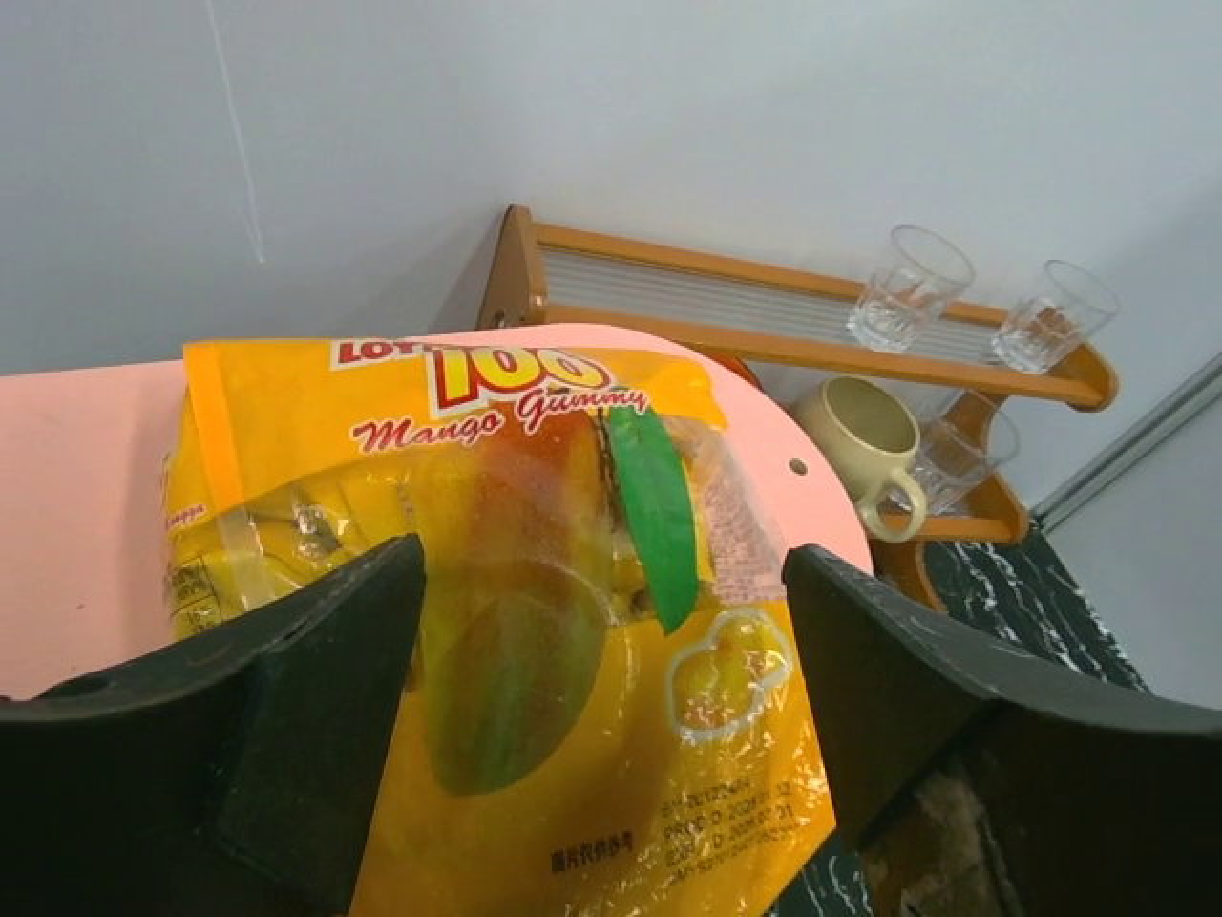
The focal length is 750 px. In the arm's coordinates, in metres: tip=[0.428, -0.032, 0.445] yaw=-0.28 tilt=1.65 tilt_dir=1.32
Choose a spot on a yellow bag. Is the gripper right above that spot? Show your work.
Yellow bag: at (592, 763)
Where the gripper would land: (604, 562)
Offset right in the picture ≈ 0.002 m
Offset up in the picture ≈ -0.036 m
Picture right, in the arm's axes = (cos(yaw), sin(yaw)) = (cos(-0.28), sin(-0.28)) = (0.961, -0.276)
Picture up, in the arm's axes = (-sin(yaw), cos(yaw)) = (0.276, 0.961)
Move = offset right * picture right + offset up * picture up = 0.002 * (0.961, -0.276) + (-0.036) * (0.276, 0.961) = (-0.008, -0.035) m
New position = tip + move = (0.428, -0.032) + (-0.008, -0.035) = (0.420, -0.067) m
Length of the move = sqrt((-0.008)^2 + (-0.035)^2) = 0.036 m
Lined up (within 0.02 m)? 0.036 >= 0.02, so no
